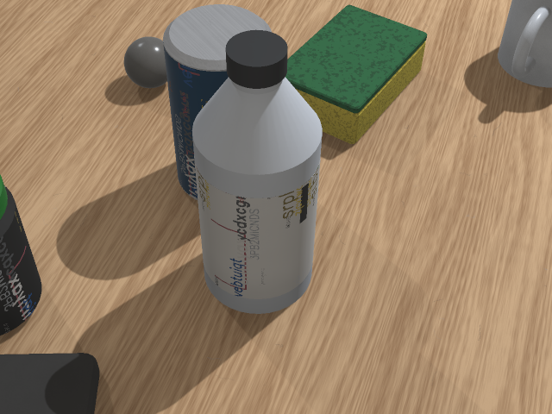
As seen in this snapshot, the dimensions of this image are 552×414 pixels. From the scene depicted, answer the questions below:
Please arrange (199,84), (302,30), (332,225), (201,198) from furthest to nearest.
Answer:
(302,30) > (332,225) > (199,84) > (201,198)

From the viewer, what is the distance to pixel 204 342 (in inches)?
18.42

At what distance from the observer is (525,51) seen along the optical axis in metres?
0.58

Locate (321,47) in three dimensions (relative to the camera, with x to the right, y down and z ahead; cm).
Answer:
(3.5, -12.3, 61.0)

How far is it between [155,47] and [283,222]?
24.0 cm

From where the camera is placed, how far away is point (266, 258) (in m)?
0.44

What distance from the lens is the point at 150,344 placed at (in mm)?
467

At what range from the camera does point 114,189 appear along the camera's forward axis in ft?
1.82

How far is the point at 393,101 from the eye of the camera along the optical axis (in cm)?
62.3

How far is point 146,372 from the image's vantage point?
1.489 ft

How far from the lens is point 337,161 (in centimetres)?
57.5

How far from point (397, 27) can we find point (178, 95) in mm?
227

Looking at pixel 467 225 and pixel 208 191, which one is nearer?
pixel 208 191

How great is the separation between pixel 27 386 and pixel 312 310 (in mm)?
171

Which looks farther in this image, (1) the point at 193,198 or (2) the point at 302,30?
(2) the point at 302,30

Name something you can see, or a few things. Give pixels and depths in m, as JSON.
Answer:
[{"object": "mug", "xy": [540, 48], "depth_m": 0.615}, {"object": "ball", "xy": [146, 62], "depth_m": 0.601}]

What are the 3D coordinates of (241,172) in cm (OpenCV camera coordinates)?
(-1.7, -1.7, 39.6)

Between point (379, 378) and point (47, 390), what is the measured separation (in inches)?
7.31
